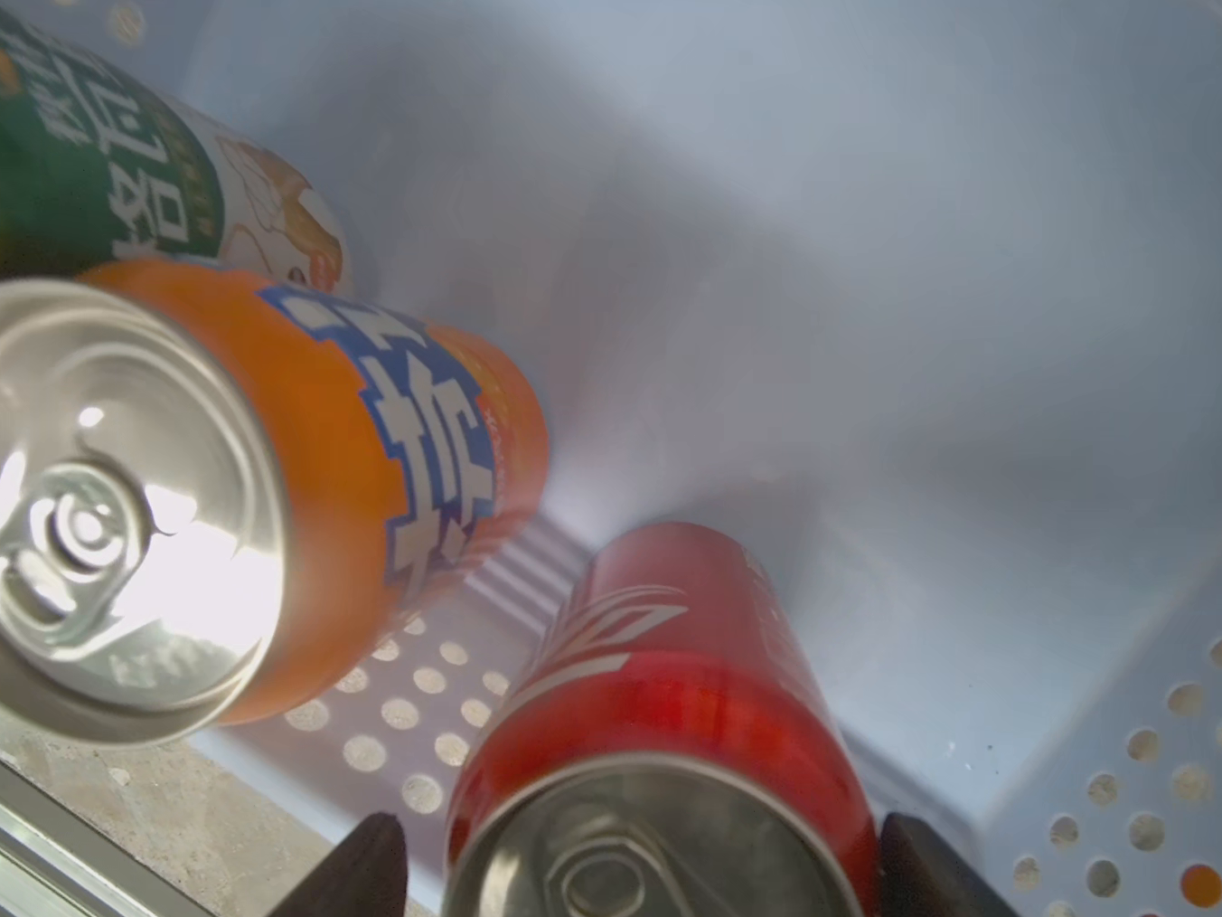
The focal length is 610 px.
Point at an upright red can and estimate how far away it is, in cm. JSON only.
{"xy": [672, 700], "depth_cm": 8.0}
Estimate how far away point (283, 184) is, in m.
0.150
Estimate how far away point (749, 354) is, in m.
0.173
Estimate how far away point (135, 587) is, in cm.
7.9
